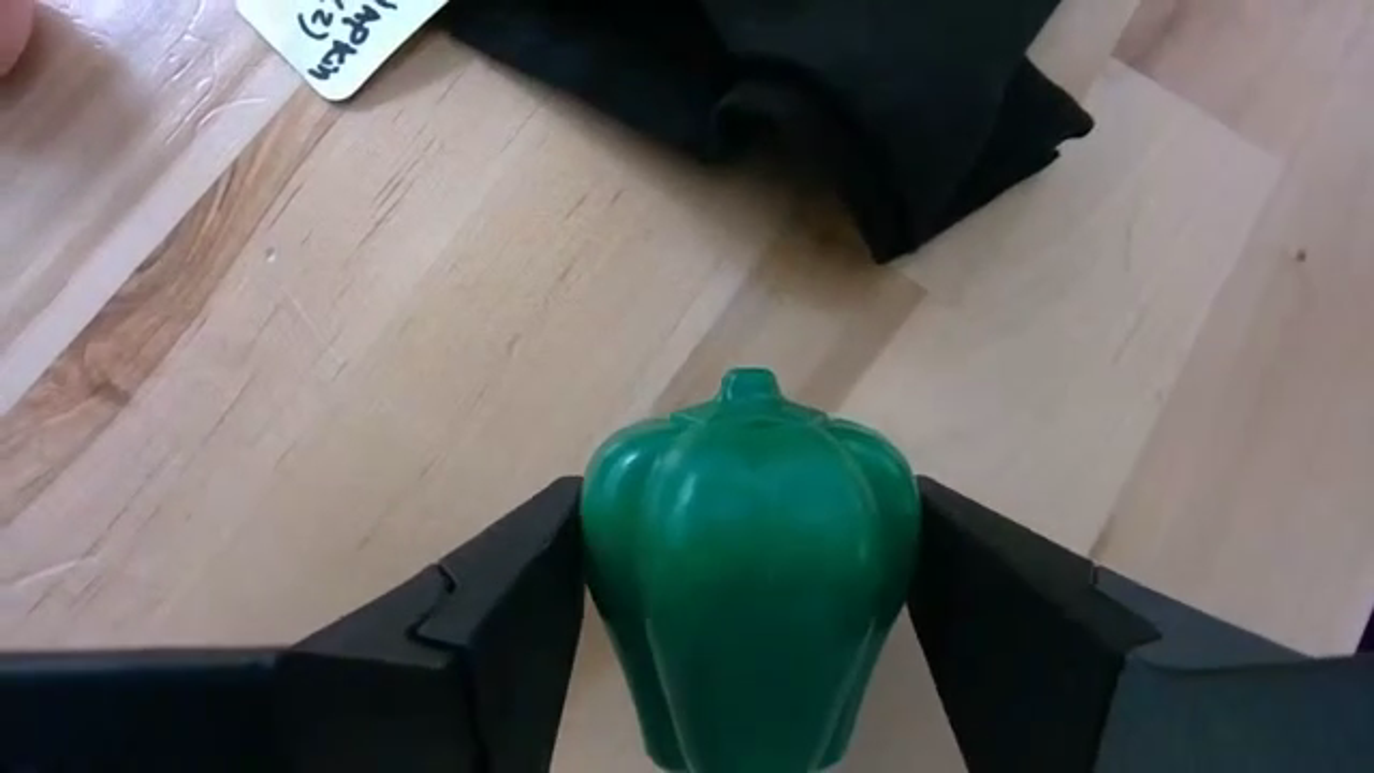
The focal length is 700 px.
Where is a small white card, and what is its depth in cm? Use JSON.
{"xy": [335, 35], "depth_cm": 13.6}
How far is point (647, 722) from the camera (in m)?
0.096
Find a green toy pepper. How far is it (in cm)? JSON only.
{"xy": [752, 505], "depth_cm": 8.2}
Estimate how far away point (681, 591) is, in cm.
8.2
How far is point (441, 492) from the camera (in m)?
0.124
